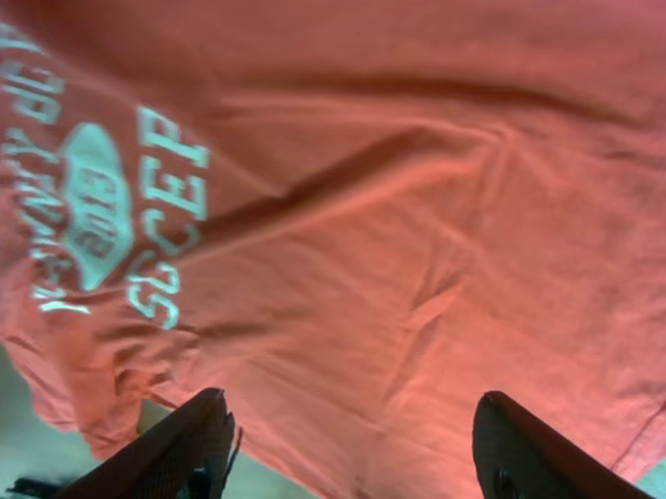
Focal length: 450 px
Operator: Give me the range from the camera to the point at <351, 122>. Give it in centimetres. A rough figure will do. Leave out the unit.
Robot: 25
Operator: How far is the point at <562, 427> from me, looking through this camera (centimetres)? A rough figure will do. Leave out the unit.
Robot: 29
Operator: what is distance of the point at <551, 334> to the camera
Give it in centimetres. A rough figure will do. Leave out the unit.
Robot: 26
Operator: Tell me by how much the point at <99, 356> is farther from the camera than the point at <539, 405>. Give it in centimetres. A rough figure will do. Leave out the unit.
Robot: 15
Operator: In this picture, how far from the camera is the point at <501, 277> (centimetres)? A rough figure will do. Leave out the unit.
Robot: 26
